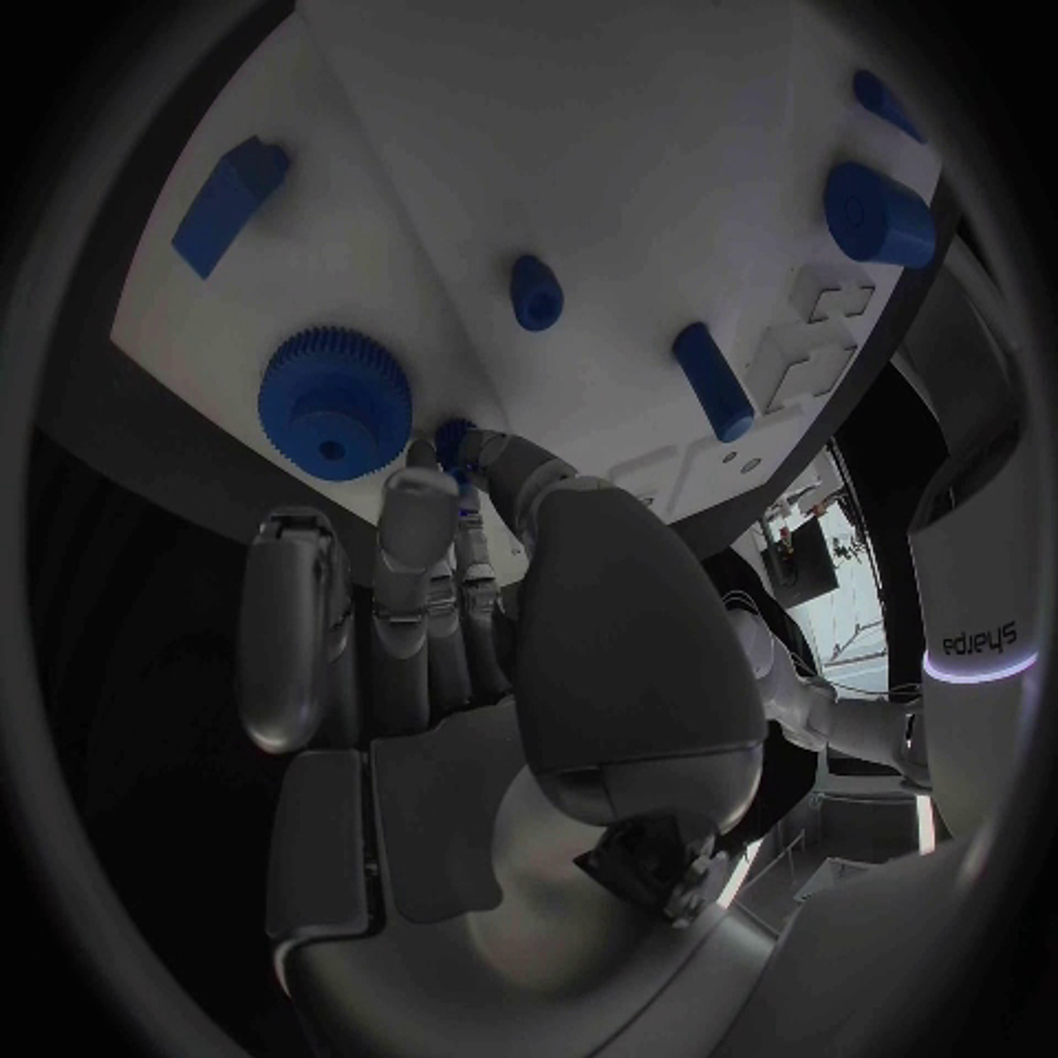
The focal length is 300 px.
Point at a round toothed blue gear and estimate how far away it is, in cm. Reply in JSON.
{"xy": [333, 402], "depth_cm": 8.4}
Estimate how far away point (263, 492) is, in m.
0.135
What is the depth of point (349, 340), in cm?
8.0
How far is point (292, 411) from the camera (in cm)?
8.3
